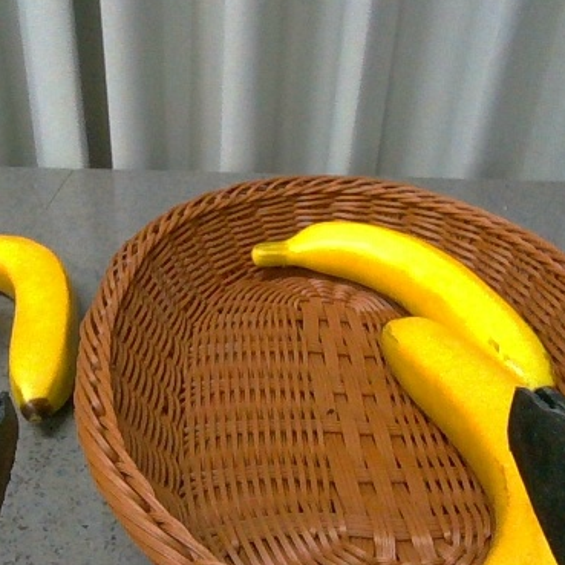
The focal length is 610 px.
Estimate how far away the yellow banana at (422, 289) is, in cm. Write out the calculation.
Actual size ≈ 15.7 cm
Edge pixels: (298, 234), (537, 340)
Size in pixels = √((537 - 298)² + (340 - 234)²) = 261 px
Depth = focal length × actual size / size in pixels = 610 × 15.7 / 261 = 36.7 cm
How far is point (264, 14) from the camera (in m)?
0.573
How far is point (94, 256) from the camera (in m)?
0.472
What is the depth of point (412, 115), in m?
0.636
